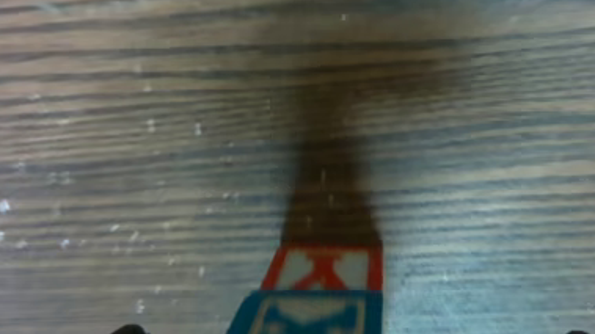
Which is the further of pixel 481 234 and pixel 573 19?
pixel 481 234

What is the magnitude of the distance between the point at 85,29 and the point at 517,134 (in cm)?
11.4

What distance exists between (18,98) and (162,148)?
0.04 m

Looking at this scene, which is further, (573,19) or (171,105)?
(171,105)

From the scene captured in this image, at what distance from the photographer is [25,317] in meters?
0.17

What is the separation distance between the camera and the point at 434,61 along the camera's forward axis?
0.12 metres

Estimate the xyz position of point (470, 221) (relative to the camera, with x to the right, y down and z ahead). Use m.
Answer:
(0.047, 0.015, 0.135)

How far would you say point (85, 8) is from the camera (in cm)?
13.7

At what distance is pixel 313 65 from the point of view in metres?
0.13

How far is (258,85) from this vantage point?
5.28 inches

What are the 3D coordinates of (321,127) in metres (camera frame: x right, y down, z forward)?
(0.007, -0.010, 0.135)

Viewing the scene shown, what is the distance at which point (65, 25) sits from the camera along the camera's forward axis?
13.9 centimetres

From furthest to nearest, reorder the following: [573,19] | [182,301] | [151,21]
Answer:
[182,301]
[151,21]
[573,19]

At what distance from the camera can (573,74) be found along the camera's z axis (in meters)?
0.12

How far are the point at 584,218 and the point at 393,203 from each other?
0.05 meters

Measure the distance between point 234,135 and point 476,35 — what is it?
0.07m

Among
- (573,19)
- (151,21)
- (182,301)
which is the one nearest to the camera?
(573,19)

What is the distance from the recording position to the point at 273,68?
132 mm

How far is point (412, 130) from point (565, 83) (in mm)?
40

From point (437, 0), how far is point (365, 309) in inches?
2.91

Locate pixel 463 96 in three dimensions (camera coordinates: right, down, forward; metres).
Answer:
(0.042, -0.018, 0.125)

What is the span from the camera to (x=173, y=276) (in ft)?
0.52
